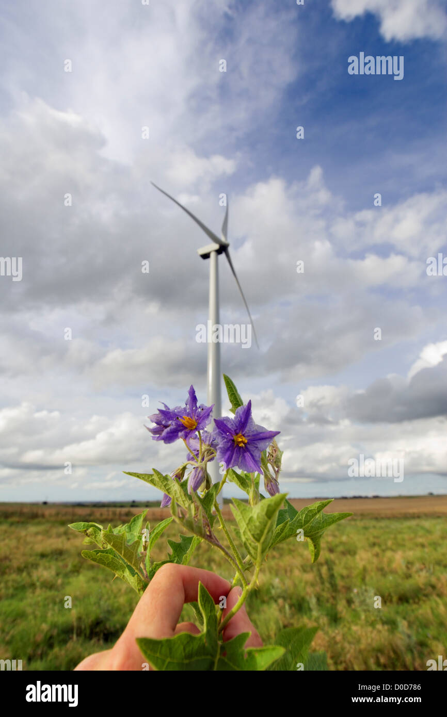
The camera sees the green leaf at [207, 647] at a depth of 26.9 centimeters.
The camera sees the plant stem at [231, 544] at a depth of 30.9 centimeters.
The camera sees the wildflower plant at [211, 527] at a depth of 30.2 centimeters.
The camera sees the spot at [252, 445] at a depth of 32.2 centimeters.
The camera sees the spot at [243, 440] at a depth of 32.4 centimeters.
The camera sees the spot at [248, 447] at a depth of 32.2 centimeters.
